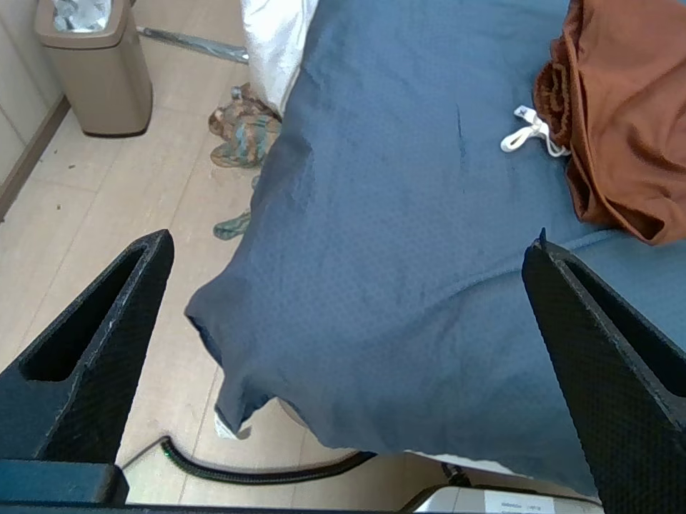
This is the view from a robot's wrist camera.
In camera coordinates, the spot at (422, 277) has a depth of forty-one centimetres.
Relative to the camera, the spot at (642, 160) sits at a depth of forty-seven centimetres.
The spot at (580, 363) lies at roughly ten centimetres from the camera.
